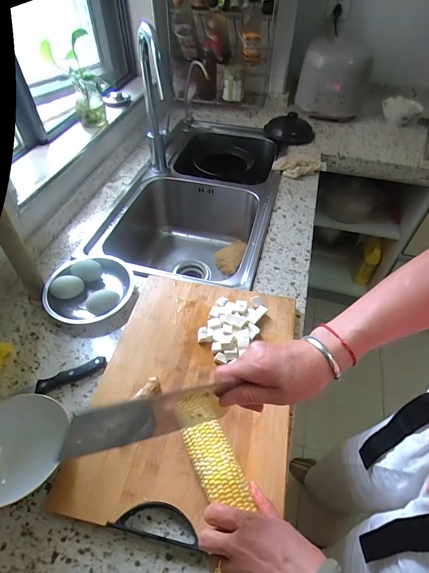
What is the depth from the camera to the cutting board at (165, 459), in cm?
50.9
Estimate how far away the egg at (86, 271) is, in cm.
64.8
